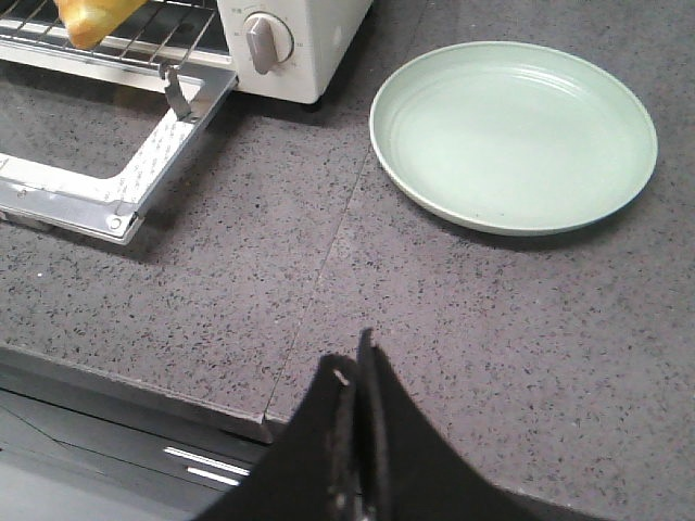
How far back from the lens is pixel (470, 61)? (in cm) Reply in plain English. Pixel (470, 61) sits about 44.2 cm away.
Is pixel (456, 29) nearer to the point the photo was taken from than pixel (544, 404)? no
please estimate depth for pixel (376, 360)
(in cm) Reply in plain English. About 10.7 cm from the camera.
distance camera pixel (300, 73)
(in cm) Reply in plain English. Close to 38.2 cm.
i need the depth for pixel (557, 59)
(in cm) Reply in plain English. Around 42.7 cm.
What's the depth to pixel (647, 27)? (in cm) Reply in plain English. Pixel (647, 27) sits about 49.2 cm away.
